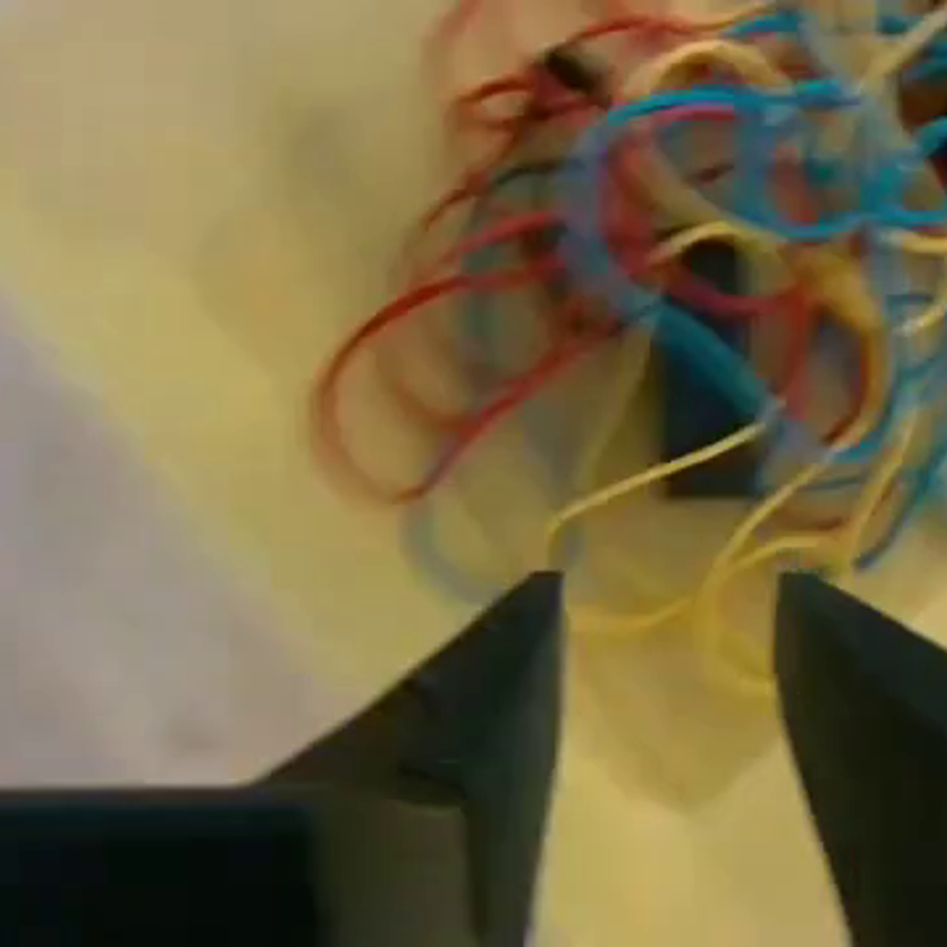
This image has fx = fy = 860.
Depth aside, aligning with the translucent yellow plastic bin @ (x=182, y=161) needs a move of 10.3 centimeters to the left and 5.4 centimeters up.
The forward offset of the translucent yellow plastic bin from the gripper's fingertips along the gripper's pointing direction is 10.1 centimeters.
